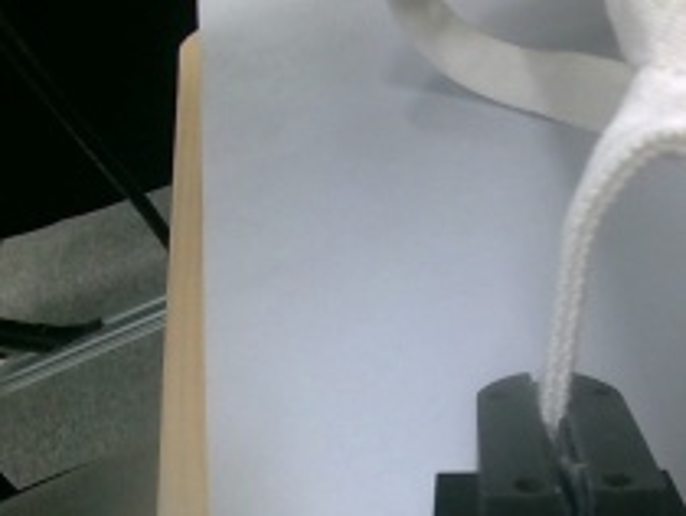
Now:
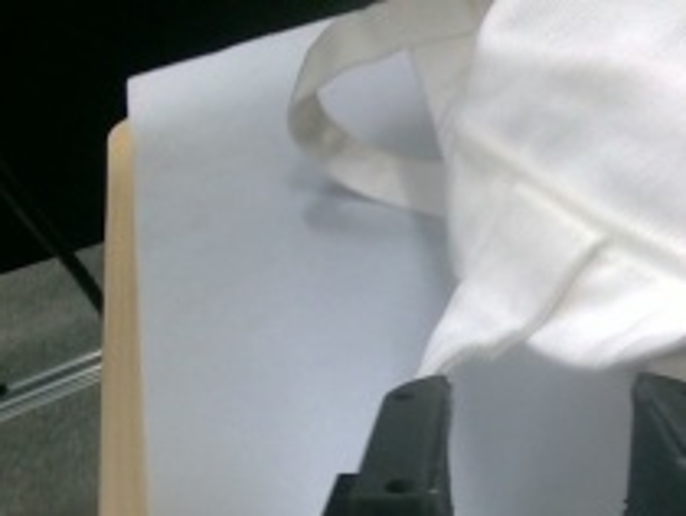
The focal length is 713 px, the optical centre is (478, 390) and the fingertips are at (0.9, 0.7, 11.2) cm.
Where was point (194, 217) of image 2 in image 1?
[266, 127]
